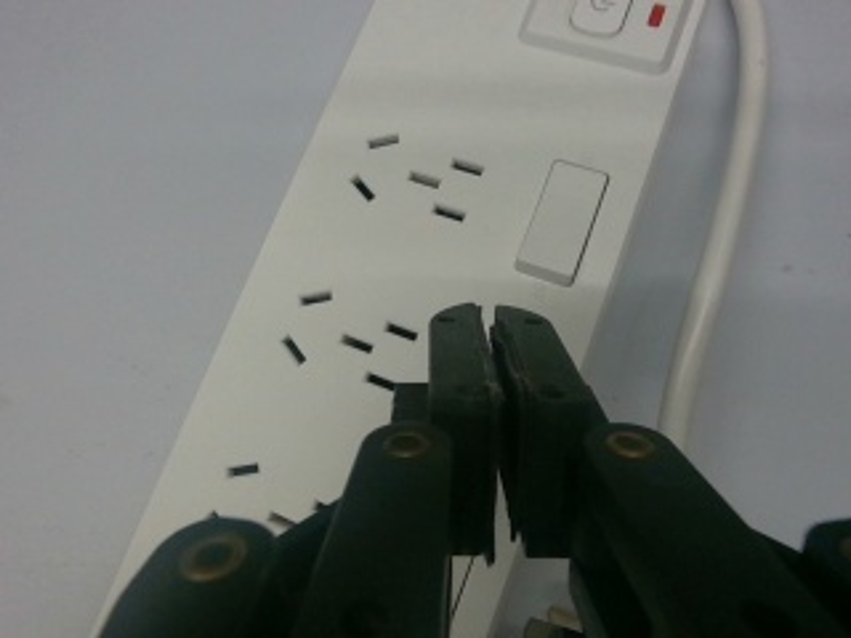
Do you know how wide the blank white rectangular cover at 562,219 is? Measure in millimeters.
14 mm
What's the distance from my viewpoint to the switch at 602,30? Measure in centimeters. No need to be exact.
14 cm
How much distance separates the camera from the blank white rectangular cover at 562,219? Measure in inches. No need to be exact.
5 in
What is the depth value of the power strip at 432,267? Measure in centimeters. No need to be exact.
14 cm
